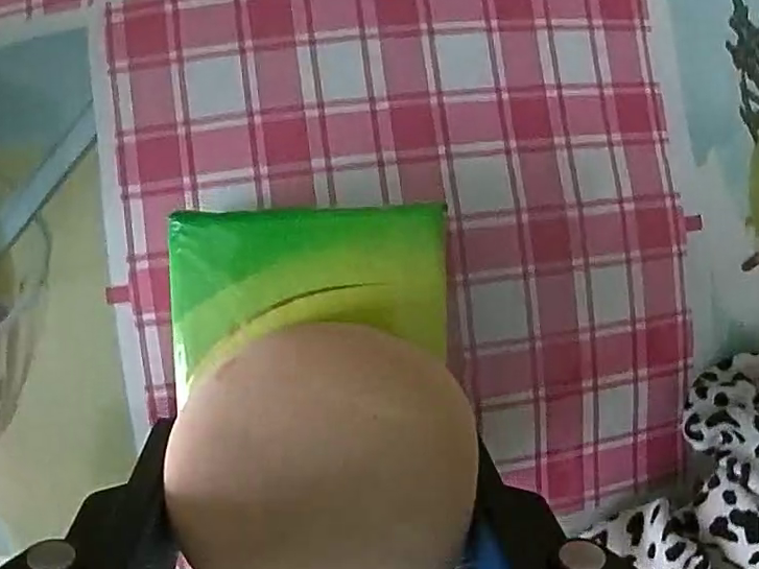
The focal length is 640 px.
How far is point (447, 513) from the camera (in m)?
0.09
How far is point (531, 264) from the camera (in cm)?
12.7
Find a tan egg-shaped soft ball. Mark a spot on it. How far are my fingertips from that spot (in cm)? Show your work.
Where the fingertips would meet: at (307, 440), depth ≈ 13.1 cm
Tan egg-shaped soft ball: at (325, 452), depth ≈ 8.4 cm
Forward = object depth − fingertip depth = 8.4 − 13.1 = -4.7 cm
Right of the fingertips ≈ 0.3 cm
Down from the fingertips ≈ -1.1 cm
Total distance = √(forward² + right² + down²) = √((-4.7)² + 0.3² + (-1.1)²) = 4.8 cm
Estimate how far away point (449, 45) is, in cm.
12.4
